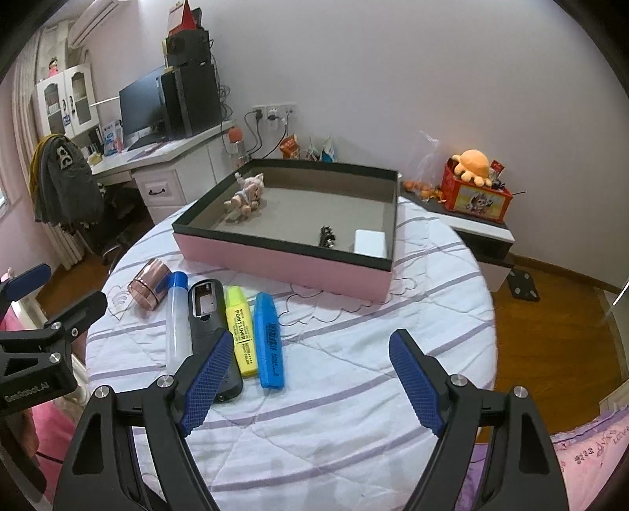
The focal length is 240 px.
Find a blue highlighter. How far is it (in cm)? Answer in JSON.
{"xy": [269, 340], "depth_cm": 21.0}
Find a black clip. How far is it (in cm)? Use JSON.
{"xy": [327, 236], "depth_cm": 31.1}
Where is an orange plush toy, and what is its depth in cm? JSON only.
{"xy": [474, 165], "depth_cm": 79.1}
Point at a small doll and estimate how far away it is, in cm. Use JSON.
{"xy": [246, 194], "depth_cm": 36.0}
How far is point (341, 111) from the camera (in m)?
0.970
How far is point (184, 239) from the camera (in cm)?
28.9
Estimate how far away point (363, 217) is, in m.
0.361
